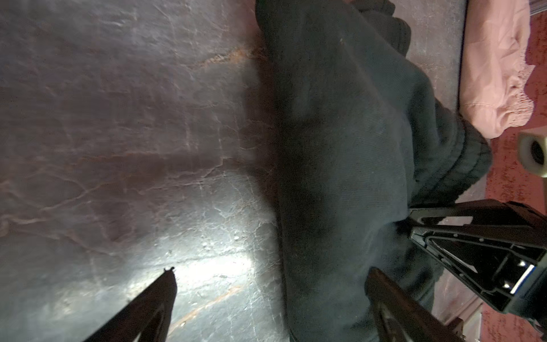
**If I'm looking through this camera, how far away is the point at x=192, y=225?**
13.4 cm

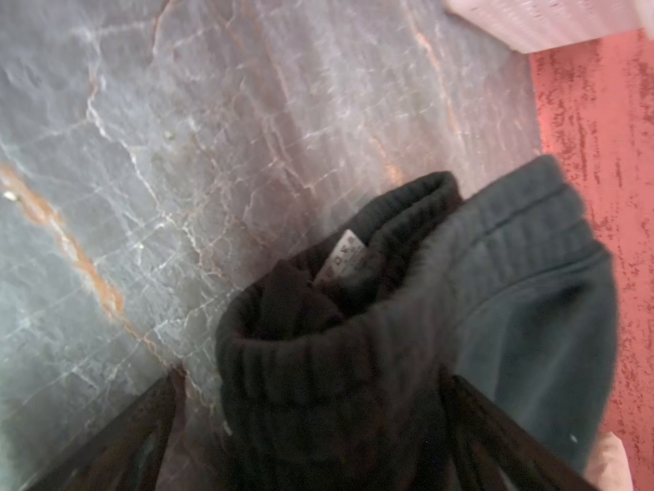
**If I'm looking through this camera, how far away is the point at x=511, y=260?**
12.0 cm

